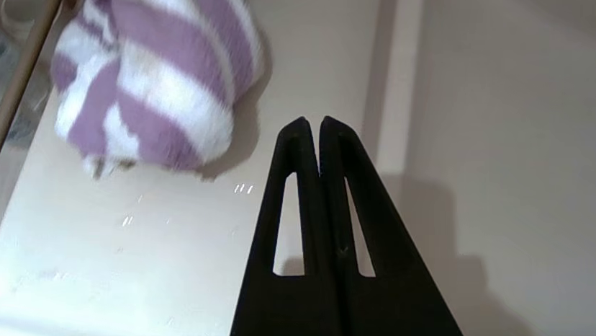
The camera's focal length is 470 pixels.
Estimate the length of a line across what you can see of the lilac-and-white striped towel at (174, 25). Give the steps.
True span ~ 12.1 cm
Edge pixels: (63, 33), (252, 20)
Apparent span = sqrt((252 - 63)**2 + (33 - 20)**2) = 189 px
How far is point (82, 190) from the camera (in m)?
0.293
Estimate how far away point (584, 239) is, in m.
0.317
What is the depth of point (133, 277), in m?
0.276
